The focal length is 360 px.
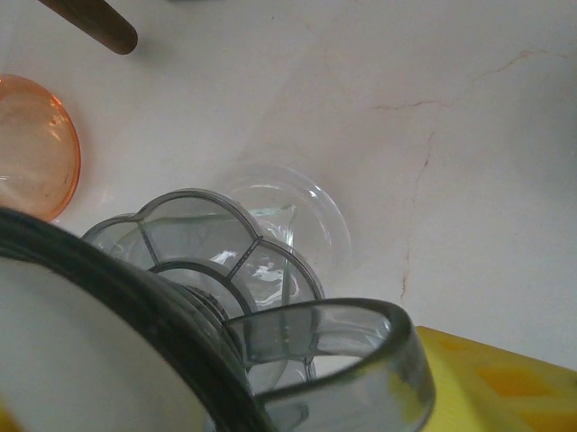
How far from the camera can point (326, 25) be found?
207mm

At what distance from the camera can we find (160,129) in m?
0.233

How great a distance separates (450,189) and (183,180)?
167mm

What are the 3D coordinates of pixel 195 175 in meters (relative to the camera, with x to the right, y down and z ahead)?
(-0.060, -0.027, 0.234)

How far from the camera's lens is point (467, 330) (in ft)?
0.709

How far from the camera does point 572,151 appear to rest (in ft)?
0.633

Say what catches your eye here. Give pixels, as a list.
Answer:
- clear glass dripper (207, 243)

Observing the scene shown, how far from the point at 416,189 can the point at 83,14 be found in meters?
0.198

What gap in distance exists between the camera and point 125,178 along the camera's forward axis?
0.243m

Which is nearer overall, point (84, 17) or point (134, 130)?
point (84, 17)

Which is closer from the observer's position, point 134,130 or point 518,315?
point 518,315

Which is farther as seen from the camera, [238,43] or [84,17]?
[238,43]

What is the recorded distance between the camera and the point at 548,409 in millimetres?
57

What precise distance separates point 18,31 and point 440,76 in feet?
0.917

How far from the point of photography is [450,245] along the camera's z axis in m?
0.211

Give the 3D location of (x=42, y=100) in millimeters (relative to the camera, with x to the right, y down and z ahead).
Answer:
(-167, -79, 239)

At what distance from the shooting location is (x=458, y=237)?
0.210 metres

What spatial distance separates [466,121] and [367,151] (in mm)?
58
